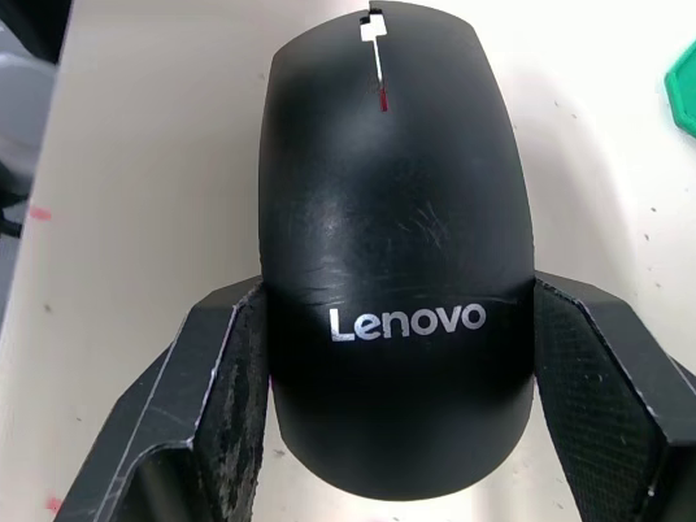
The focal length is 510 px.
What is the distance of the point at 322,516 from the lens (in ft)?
0.488

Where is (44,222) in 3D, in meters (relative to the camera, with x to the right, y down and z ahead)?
(-0.110, -0.014, 0.183)

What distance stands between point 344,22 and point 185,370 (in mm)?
77

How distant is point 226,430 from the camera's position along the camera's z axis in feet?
0.213

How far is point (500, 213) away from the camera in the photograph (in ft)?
0.303

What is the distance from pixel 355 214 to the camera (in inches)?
3.47

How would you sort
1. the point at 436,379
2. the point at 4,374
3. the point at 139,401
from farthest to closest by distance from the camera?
the point at 4,374
the point at 436,379
the point at 139,401

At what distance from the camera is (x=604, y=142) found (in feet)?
0.557

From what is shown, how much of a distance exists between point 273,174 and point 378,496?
6.3 cm

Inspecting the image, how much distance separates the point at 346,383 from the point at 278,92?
61 mm

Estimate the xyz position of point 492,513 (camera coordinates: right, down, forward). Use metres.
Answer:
(0.041, 0.071, 0.143)

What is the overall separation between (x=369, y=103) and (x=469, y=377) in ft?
0.171

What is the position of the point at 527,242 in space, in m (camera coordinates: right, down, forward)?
(0.034, -0.004, 0.097)

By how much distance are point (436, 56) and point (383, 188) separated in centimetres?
3.3

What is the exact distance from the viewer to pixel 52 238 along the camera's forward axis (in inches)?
7.13

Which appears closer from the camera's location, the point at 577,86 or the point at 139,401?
the point at 139,401

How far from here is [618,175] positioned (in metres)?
0.166

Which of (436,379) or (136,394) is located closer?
(136,394)

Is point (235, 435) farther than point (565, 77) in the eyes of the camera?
No

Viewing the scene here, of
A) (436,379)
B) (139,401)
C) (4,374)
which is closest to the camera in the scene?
(139,401)

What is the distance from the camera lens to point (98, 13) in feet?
0.675

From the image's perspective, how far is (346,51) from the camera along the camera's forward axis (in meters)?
0.100
